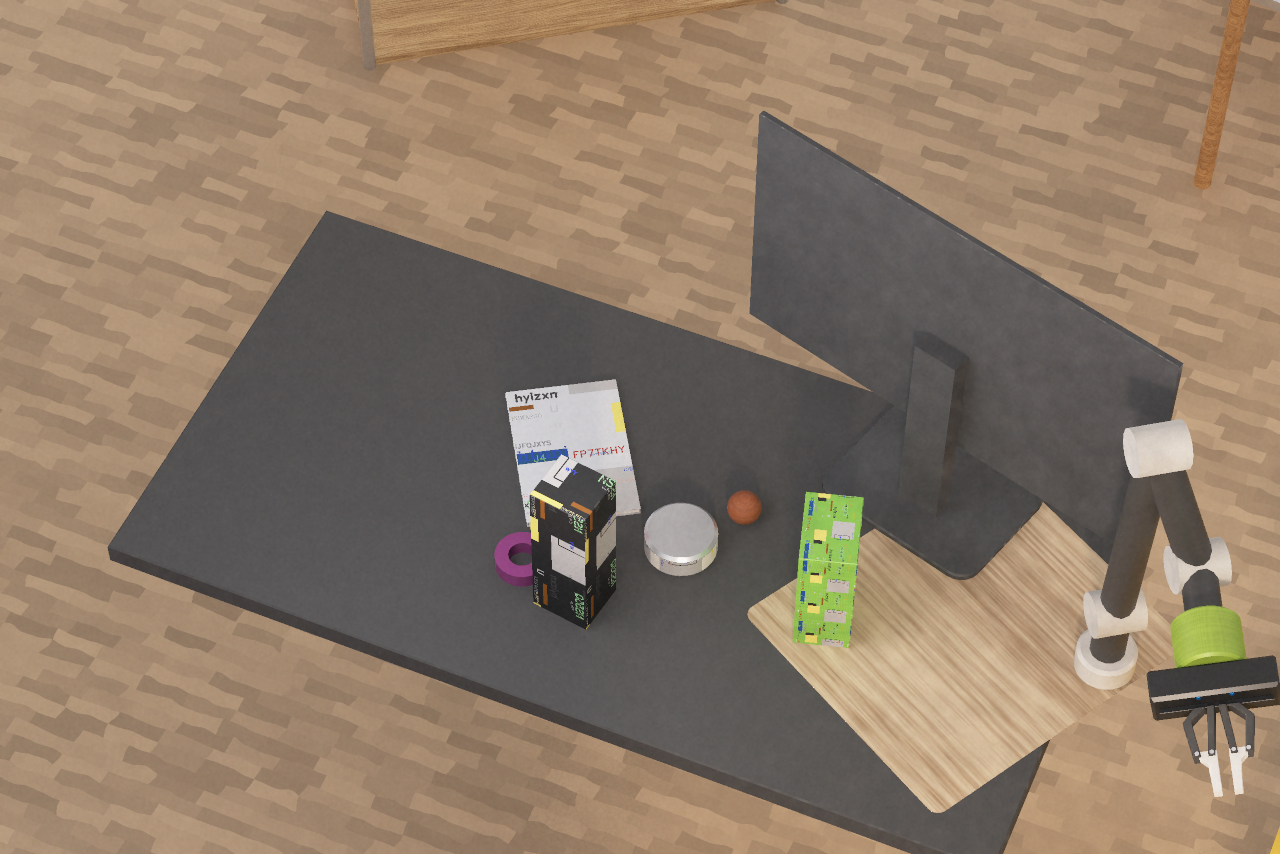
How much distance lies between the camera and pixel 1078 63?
5.376 meters

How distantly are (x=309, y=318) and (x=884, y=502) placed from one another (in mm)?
743

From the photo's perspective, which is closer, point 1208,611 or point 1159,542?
point 1208,611

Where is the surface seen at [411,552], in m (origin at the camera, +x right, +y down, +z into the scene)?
(-0.263, 0.145, 3.758)

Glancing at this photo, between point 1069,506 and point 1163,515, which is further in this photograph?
point 1069,506

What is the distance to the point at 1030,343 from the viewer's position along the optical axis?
11.445 ft

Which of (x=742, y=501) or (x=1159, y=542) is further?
(x=1159, y=542)

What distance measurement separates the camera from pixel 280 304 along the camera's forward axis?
13.074 ft

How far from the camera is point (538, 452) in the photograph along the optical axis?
383.6cm

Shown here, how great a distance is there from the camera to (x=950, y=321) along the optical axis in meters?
3.562

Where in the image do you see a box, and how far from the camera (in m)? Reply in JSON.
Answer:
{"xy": [827, 569], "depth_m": 3.564}

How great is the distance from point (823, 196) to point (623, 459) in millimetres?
446

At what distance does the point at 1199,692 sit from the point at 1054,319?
42.1 centimetres

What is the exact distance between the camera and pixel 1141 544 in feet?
11.259

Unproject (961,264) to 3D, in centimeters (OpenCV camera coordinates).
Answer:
(34.3, -17.3, 348.2)

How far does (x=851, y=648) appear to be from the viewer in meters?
3.679

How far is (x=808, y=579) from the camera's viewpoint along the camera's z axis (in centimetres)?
358.3

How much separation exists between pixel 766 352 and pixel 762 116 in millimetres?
1461
